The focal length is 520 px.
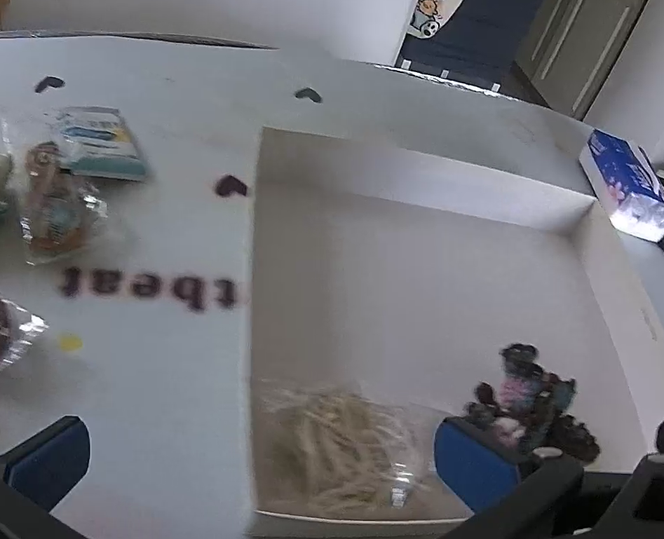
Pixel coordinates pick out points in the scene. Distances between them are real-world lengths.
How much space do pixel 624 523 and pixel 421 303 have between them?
293 mm

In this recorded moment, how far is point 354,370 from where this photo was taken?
0.310 m

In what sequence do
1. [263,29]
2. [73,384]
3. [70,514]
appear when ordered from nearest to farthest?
[70,514]
[73,384]
[263,29]

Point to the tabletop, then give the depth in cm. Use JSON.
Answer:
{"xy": [137, 371], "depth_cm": 27.3}

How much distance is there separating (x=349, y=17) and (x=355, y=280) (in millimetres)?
1166

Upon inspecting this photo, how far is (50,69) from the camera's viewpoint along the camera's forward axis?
17.29 inches

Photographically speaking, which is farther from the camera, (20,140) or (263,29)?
(263,29)

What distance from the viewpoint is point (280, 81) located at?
0.511 metres

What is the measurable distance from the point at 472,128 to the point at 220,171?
0.299 metres

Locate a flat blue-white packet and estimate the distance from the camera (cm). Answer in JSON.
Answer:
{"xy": [102, 143], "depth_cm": 35.8}

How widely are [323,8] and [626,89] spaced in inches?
50.78

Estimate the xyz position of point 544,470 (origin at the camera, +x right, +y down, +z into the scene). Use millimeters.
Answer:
(42, 37, 89)

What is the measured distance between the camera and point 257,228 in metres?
0.364

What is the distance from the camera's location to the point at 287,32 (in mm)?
1308

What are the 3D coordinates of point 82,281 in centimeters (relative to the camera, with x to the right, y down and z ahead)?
(-15.4, 0.6, 30.0)

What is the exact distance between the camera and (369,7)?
1.285 meters

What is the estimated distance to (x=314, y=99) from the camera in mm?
504

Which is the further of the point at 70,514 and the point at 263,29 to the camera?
the point at 263,29

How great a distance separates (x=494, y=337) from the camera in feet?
1.178

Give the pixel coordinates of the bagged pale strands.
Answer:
(337,444)
